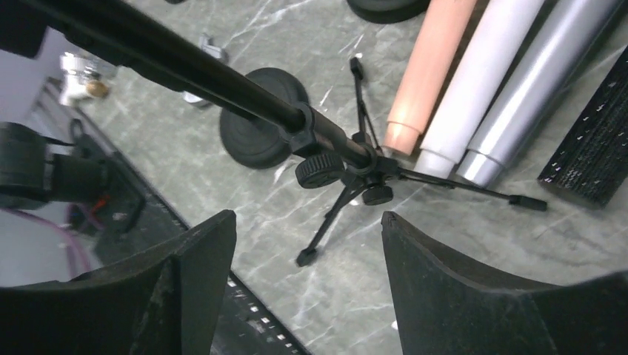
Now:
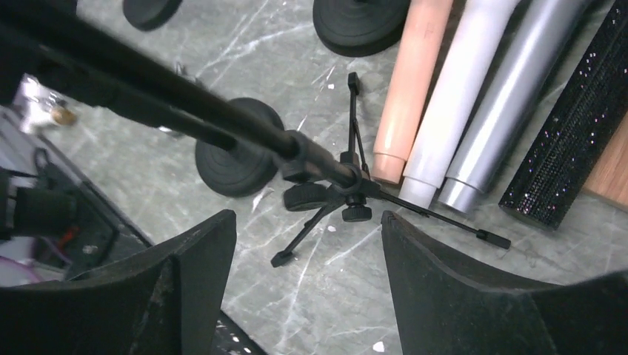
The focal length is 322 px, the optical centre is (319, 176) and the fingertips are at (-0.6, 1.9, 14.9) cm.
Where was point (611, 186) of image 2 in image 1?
out of view
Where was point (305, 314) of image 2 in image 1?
[324, 288]
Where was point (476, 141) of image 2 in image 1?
[503, 113]
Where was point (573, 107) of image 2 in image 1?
out of view
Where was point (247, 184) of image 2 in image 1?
[270, 155]
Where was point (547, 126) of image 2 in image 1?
[600, 93]
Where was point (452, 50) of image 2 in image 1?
[486, 15]
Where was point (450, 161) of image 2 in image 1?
[473, 133]
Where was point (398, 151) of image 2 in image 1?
[413, 122]
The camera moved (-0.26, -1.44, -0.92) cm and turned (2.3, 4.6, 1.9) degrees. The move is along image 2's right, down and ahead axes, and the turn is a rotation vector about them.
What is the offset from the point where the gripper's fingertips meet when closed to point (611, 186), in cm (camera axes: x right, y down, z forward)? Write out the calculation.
Same point in image 1: out of view, so can't triangulate
Estimated depth ≈ 21.6 cm
Right of the camera ≈ 19.8 cm
Down from the camera ≈ 0.7 cm
From the fingertips = (right, down, depth) − fingertips = (19.8, 0.7, 21.6) − (-0.6, 1.9, 14.9) = (20.4, -1.2, 6.7) cm
If I closed now, would that point be between the fingertips? no
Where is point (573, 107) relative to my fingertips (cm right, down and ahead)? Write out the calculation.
Same point in image 1: out of view, so can't triangulate
Estimated depth ≈ 21.5 cm
Right of the camera ≈ 17.2 cm
Down from the camera ≈ -4.6 cm
From the fingertips = (right, down, depth) − fingertips = (17.2, -4.6, 21.5) − (-0.6, 1.9, 14.9) = (17.8, -6.5, 6.6) cm
If I closed now, would that point be between the fingertips? no
